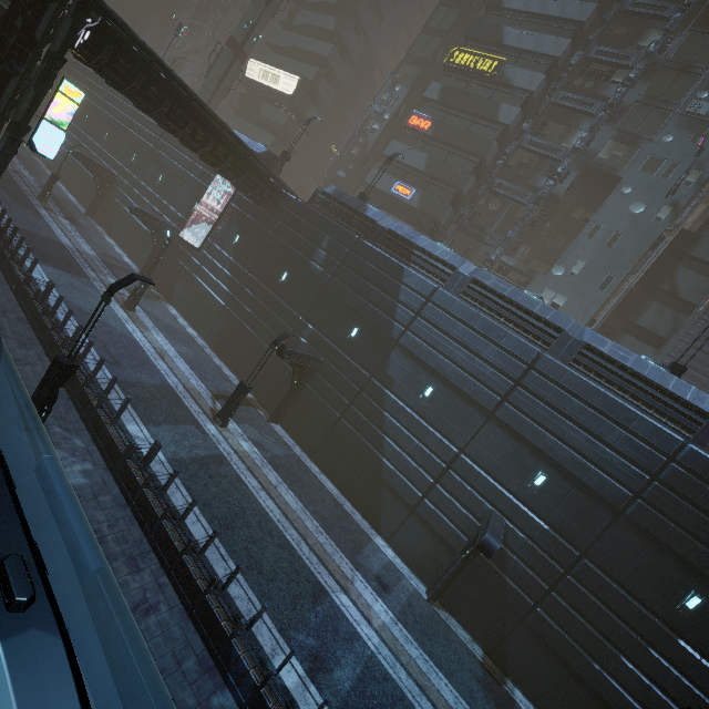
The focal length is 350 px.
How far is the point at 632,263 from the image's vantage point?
25891 mm

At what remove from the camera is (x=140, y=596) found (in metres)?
8.64

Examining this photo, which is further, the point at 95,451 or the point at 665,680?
the point at 665,680

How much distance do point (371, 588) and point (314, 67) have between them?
51330mm

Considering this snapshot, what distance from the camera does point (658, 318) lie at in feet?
85.0

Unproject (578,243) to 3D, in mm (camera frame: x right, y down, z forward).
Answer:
(17452, -8661, 27578)

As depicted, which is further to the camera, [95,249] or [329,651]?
[95,249]

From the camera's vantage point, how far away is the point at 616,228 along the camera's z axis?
87.5 ft

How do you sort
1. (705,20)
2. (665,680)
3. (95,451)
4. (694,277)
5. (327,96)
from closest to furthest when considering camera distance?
(95,451), (665,680), (694,277), (705,20), (327,96)

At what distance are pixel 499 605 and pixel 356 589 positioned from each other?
22.1ft

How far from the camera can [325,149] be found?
4856 centimetres

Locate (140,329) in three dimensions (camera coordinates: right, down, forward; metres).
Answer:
(-12.59, -1.46, 20.81)

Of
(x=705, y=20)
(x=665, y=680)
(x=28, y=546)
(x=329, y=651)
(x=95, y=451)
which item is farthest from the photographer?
(x=705, y=20)

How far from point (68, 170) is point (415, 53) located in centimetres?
3892

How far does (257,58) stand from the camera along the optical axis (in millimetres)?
45406

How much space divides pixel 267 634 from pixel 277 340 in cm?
1101

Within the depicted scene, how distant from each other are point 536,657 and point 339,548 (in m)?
9.11

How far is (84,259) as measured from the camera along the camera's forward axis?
968 inches

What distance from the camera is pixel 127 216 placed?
32000 millimetres

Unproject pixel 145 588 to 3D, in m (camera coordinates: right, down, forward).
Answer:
(-5.22, 5.86, 8.87)

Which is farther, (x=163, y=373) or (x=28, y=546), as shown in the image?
(x=163, y=373)

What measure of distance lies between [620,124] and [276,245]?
2857cm

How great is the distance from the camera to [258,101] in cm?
4469
